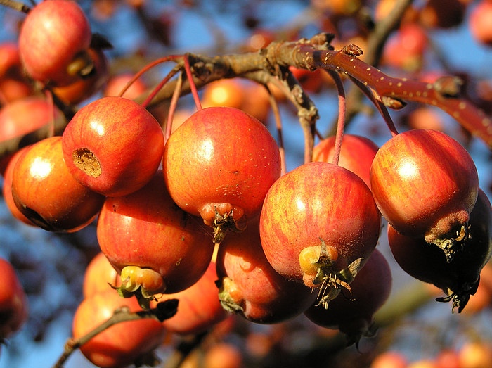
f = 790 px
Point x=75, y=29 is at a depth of 26 cm.
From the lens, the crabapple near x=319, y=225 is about 18 cm away.
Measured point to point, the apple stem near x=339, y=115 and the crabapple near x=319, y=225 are 4 cm apart.
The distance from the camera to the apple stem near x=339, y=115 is 20 cm.
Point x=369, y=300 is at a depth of 22 cm.
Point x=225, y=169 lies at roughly 18 cm from the camera.
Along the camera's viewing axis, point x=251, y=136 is 19 cm out.
